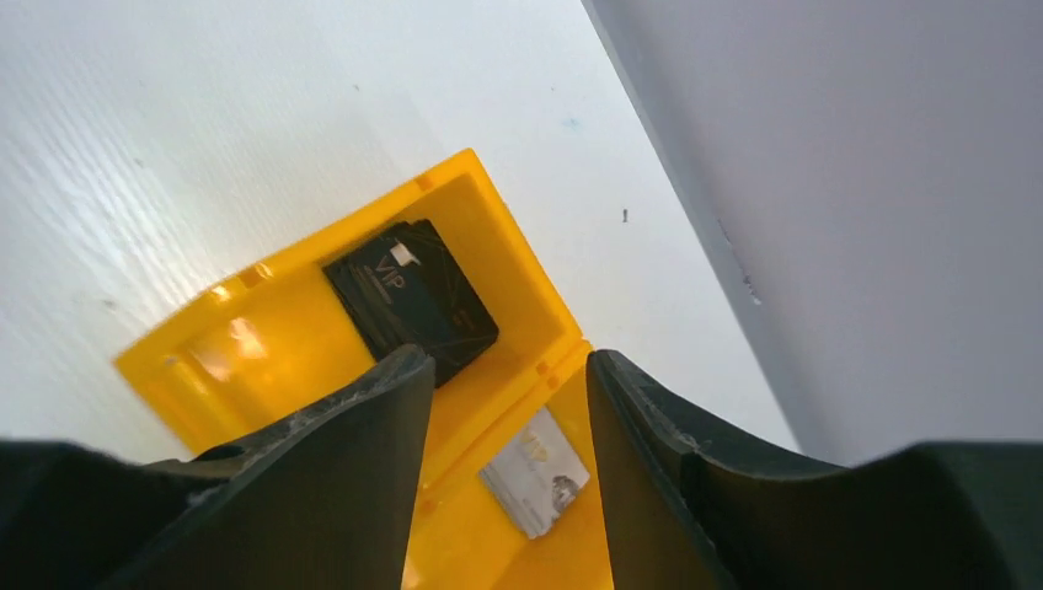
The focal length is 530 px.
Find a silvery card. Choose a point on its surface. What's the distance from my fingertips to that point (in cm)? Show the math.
Where the fingertips would meet: pixel (508, 358), depth ≈ 14.9 cm
Silvery card: pixel (535, 473), depth ≈ 33.2 cm
Forward = object depth - fingertip depth = 33.2 - 14.9 = 18.3 cm
Right of the fingertips ≈ 1.4 cm
Down from the fingertips ≈ 9.5 cm
Straight-line distance = sqrt(forward^2 + right^2 + down^2) = sqrt(18.3^2 + 1.4^2 + 9.5^2) = 20.7 cm
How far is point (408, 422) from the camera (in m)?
0.122
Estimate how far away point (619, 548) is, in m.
0.112
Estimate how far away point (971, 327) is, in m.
0.386
